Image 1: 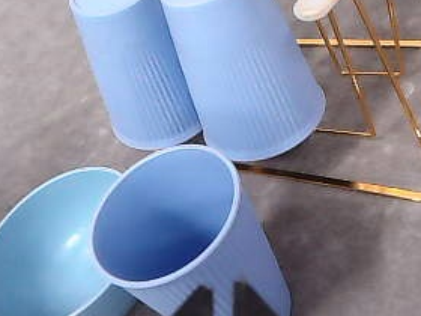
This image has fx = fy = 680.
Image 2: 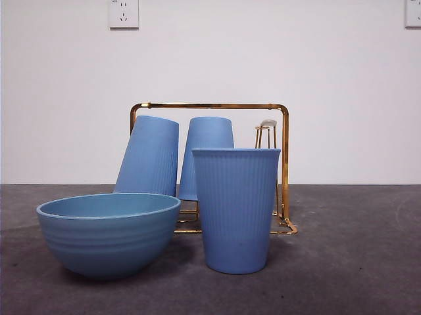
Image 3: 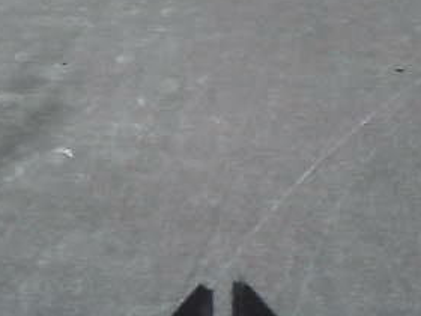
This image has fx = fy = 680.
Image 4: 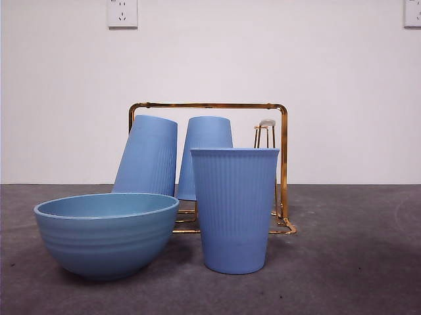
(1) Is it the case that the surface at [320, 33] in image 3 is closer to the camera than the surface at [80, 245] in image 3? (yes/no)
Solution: No.
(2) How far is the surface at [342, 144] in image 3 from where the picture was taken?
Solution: It's about 37.2 cm away.
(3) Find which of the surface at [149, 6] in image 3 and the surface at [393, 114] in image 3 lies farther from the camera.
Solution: Farther: the surface at [149, 6] in image 3
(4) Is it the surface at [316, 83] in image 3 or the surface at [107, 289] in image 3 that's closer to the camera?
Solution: The surface at [107, 289] in image 3 is nearer the lens.
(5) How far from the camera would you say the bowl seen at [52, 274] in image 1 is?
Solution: It's about 47.0 cm away.
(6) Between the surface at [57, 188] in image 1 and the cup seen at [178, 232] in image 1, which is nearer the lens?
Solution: Pretty sure it's the cup seen at [178, 232] in image 1.
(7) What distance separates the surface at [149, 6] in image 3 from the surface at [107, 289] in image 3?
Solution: Close to 30.9 cm.
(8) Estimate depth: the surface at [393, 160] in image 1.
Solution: Depth: 42.2 cm.
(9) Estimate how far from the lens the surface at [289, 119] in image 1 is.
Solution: It's 40.2 cm away.
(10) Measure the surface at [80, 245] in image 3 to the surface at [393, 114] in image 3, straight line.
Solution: Roughly 19.8 cm.
